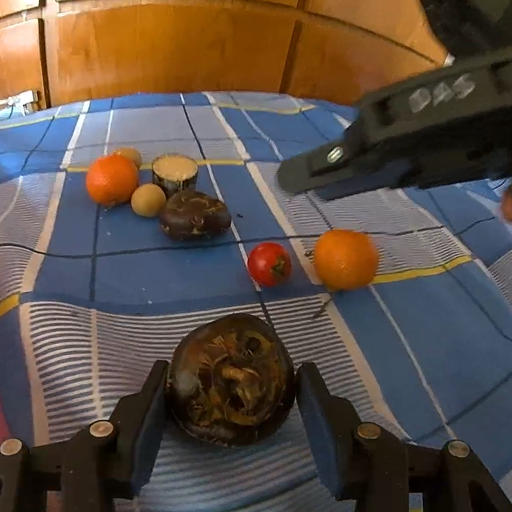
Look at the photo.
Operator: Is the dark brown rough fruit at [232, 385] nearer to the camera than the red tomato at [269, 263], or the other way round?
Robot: dark brown rough fruit
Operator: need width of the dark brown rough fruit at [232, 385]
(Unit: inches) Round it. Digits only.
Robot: 2
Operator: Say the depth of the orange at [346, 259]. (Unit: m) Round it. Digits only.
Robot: 0.17
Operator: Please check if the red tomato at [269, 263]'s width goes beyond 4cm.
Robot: No
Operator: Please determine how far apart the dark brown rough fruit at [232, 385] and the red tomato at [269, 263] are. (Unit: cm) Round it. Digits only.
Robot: 9
